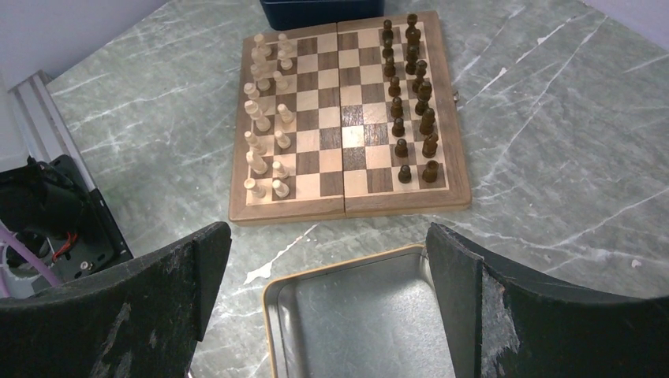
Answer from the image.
**Question:** how far is the square wooden chessboard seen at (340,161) away from the gripper tips
Give it in centimetres. Leave out the unit.
**Answer:** 27.5

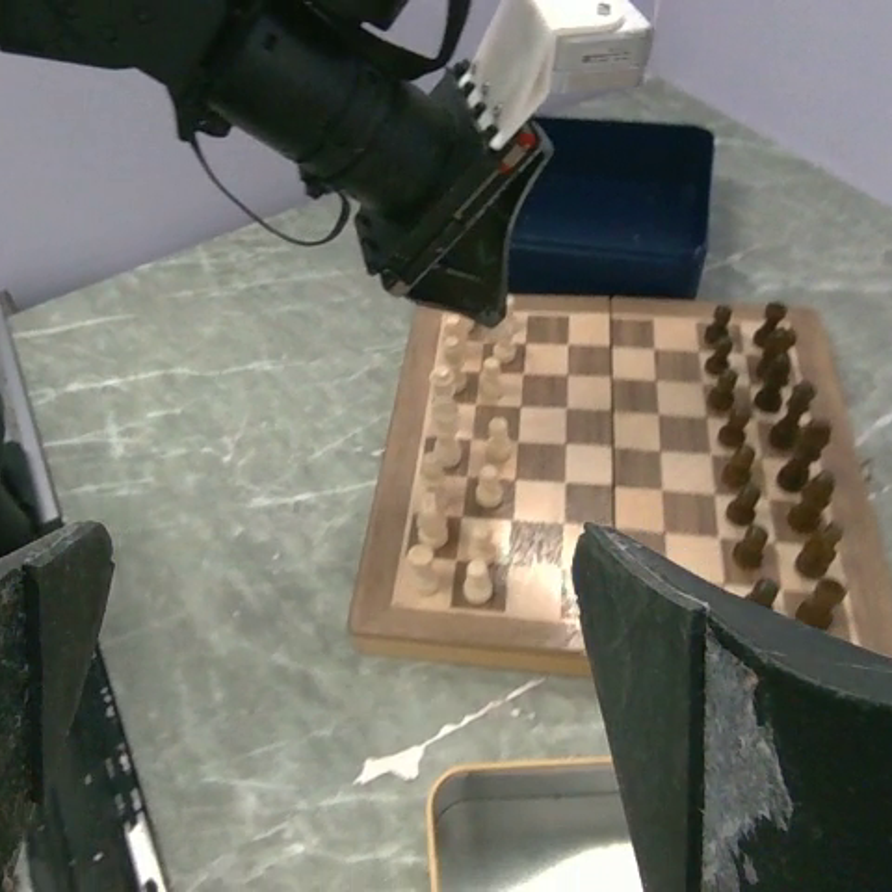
**Question:** how far is the square wooden chessboard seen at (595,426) away from the gripper tips
Give it in centimetres. Leave out the unit.
**Answer:** 39.9

